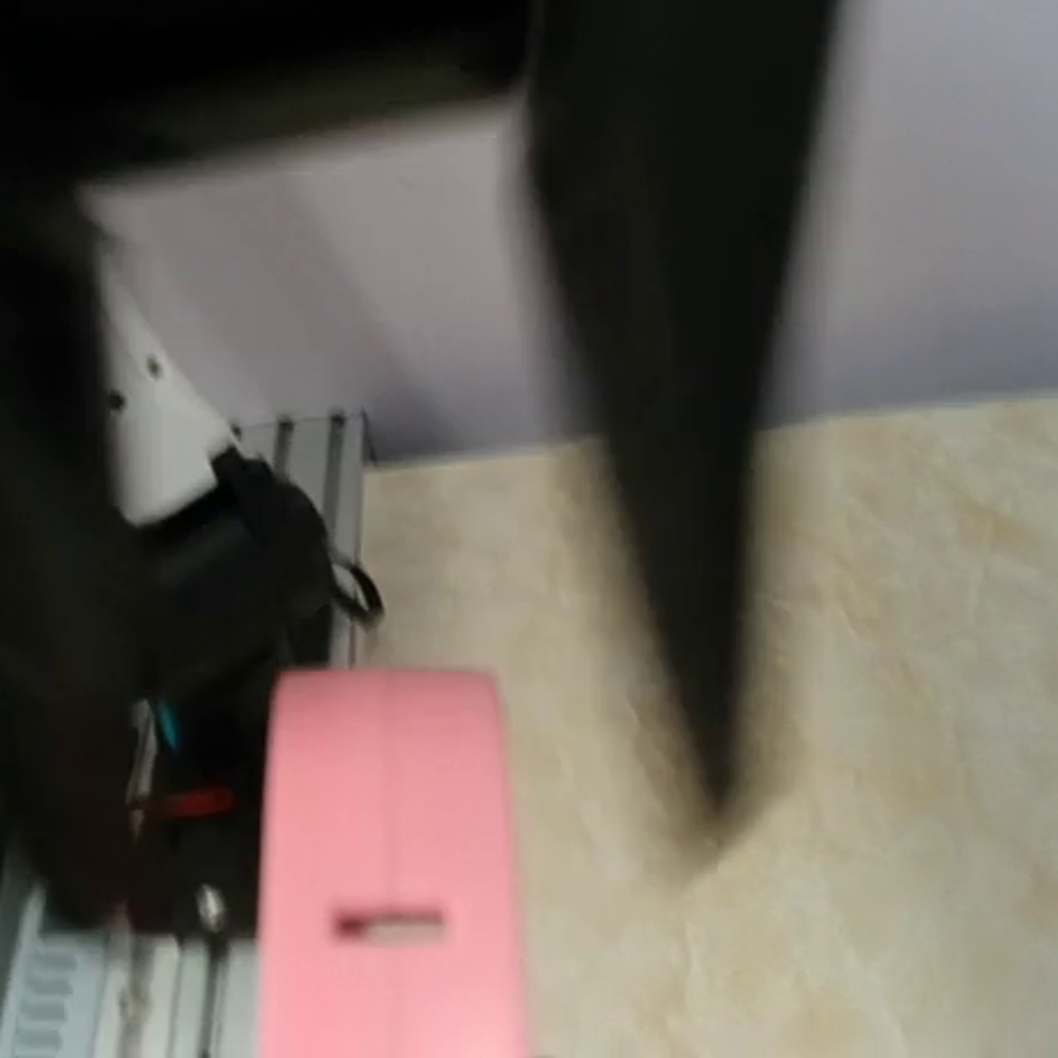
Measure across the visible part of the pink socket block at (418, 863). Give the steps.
Physical size ~ 1.7 cm
Endpoints: (263, 863), (514, 863)
Size in pixels = 514 - 263 = 251 px
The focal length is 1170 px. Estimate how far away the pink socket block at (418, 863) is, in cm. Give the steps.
Distance = focal length * physical size / size in pixels = 1170 * 1.7 / 251 = 7.9 cm
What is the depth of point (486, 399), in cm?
64.7
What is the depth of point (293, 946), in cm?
7.1
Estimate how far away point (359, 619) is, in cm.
53.4
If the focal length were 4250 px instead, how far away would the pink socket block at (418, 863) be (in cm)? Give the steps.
Distance = focal length * physical size / size in pixels = 4250 * 1.7 / 251 = 28.8 cm
